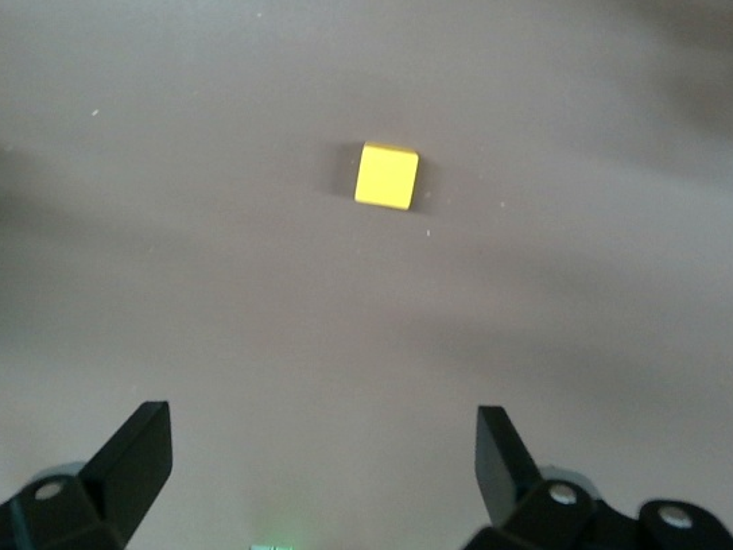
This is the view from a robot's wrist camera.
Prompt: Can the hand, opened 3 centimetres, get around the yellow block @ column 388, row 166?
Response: no

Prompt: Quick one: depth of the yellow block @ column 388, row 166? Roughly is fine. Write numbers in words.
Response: forty-eight centimetres

